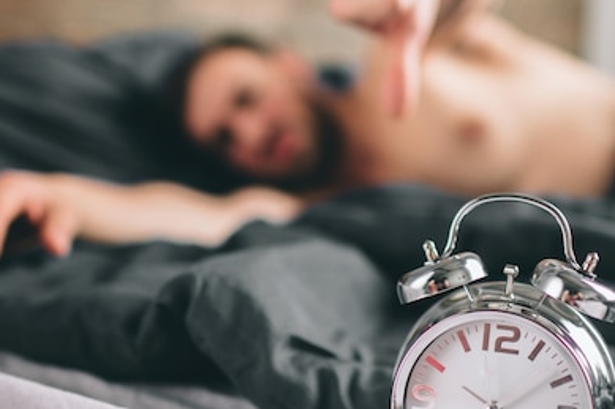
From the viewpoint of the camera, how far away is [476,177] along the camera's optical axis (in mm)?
1682

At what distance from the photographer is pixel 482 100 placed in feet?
5.76

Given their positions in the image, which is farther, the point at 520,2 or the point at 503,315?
the point at 520,2

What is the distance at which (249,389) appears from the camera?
698mm

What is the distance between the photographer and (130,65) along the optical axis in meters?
1.74

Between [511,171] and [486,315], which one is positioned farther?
[511,171]

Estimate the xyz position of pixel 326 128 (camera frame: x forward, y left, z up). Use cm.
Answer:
(183, -4, 15)

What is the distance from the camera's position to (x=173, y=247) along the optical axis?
108 centimetres

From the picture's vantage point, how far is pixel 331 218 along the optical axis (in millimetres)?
1115

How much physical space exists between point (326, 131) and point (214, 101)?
0.27 metres

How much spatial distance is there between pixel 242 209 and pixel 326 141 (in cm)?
33

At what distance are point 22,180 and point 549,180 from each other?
948 millimetres

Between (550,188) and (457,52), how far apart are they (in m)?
0.40

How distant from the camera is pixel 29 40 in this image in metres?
1.78

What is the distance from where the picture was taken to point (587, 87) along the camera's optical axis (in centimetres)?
182

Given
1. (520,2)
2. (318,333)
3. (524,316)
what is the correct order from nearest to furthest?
(524,316) < (318,333) < (520,2)

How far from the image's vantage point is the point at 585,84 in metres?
1.84

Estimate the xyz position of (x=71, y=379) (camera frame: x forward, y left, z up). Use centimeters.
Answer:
(79, 20, -15)

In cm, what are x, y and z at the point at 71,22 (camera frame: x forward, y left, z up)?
(188, 47, 37)

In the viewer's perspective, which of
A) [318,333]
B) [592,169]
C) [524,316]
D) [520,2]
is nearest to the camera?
[524,316]

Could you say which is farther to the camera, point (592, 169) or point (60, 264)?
point (592, 169)

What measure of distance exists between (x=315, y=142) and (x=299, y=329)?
105cm

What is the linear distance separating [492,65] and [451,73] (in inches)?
4.7
